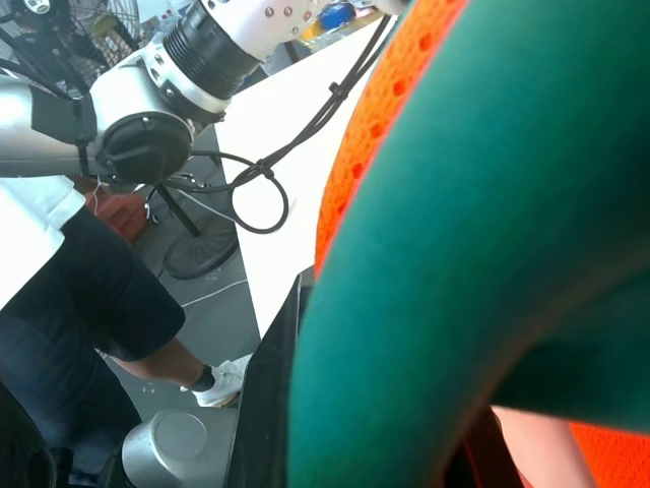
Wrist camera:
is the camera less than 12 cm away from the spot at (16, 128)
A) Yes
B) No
B
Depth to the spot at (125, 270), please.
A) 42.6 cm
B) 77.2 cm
B
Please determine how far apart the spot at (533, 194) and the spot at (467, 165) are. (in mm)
9 mm
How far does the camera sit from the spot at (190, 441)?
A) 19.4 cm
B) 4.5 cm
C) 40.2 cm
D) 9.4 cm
C
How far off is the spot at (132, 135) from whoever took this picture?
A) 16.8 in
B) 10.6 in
B
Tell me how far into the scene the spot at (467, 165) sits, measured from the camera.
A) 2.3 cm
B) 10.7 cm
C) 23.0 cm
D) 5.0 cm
D
